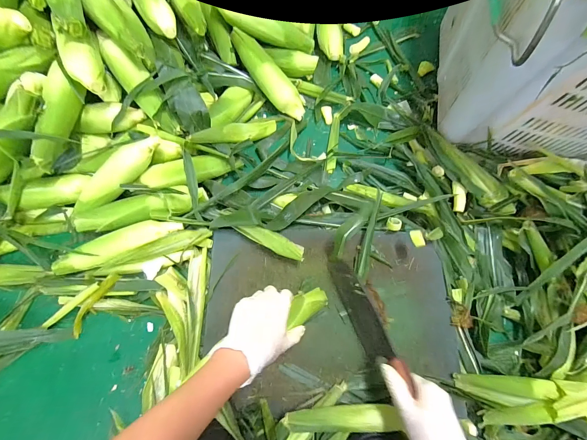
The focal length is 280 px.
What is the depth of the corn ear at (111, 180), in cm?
51.1
